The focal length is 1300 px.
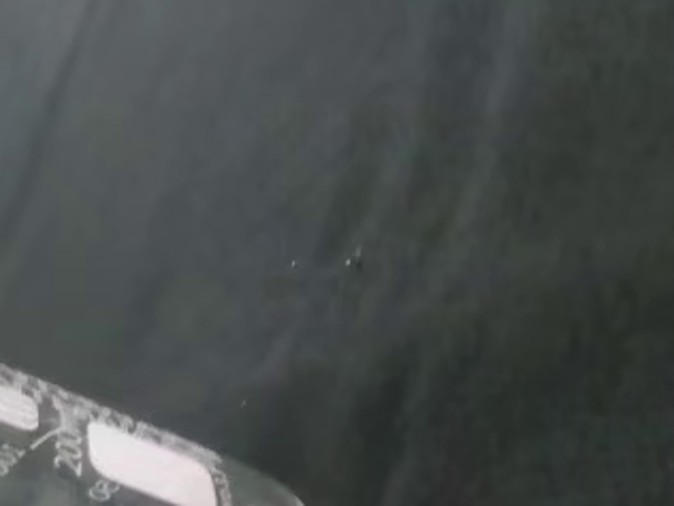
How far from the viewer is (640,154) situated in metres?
0.181

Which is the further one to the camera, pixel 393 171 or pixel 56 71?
pixel 56 71

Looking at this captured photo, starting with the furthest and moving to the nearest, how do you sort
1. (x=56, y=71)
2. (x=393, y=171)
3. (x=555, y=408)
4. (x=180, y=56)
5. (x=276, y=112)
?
1. (x=56, y=71)
2. (x=180, y=56)
3. (x=276, y=112)
4. (x=393, y=171)
5. (x=555, y=408)

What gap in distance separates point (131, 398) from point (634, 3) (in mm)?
145

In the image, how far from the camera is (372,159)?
0.807 ft

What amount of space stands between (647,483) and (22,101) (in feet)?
1.256

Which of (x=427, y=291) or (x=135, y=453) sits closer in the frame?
(x=135, y=453)

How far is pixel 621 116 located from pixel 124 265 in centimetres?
17.0

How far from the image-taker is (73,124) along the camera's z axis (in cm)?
42.2

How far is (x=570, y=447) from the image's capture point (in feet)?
0.547

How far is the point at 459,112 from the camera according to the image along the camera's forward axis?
227 mm

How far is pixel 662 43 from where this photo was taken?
18.8 cm

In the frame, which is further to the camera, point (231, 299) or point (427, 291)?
point (231, 299)

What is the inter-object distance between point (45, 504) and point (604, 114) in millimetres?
96

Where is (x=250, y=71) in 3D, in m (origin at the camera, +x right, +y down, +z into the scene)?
(-0.021, -0.044, 0.318)

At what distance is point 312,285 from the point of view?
0.243m

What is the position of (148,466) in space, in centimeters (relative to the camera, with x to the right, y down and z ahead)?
(-2.6, 2.9, 18.1)

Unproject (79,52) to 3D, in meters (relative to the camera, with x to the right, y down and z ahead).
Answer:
(-0.090, -0.070, 0.459)

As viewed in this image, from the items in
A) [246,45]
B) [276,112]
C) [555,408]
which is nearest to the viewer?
[555,408]

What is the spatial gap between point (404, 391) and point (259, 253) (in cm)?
7.4

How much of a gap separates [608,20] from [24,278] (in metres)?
0.235

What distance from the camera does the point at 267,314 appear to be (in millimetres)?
253

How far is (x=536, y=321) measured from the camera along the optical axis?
18.3 cm
